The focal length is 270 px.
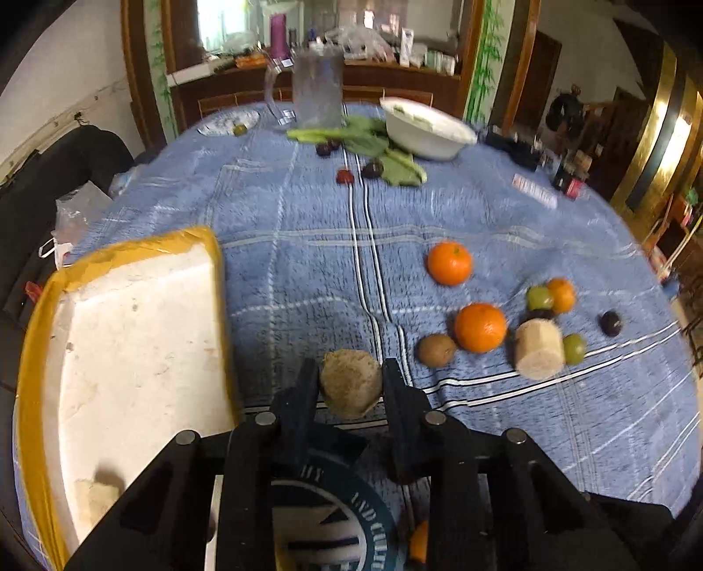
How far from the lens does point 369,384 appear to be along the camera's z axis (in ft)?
0.349

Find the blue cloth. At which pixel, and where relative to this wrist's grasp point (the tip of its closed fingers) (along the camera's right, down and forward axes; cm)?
(308, 246), offset (-3.5, -7.6, 9.0)

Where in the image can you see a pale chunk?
(99, 499)

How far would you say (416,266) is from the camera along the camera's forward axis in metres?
0.215

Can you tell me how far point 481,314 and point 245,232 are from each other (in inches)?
8.02

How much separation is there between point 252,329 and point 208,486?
0.403ft

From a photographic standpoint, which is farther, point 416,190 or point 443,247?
point 416,190

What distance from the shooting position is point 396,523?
107 mm

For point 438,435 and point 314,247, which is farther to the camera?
point 314,247

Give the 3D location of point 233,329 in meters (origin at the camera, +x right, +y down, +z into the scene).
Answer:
(-0.079, 0.023, 0.171)

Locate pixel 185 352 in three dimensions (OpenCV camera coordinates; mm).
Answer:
(-114, 39, 159)

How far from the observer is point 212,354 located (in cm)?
16.1

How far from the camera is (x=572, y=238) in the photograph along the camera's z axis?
0.271 metres

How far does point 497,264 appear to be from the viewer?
0.225 metres

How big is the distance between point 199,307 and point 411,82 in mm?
1068

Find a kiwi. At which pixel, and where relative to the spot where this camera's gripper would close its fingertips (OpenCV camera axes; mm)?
(436, 349), offset (51, -3, 22)

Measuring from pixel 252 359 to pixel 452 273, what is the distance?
0.152m

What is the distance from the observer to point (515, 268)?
224mm

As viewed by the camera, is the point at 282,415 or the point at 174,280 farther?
the point at 174,280

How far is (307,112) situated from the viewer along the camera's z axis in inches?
13.43
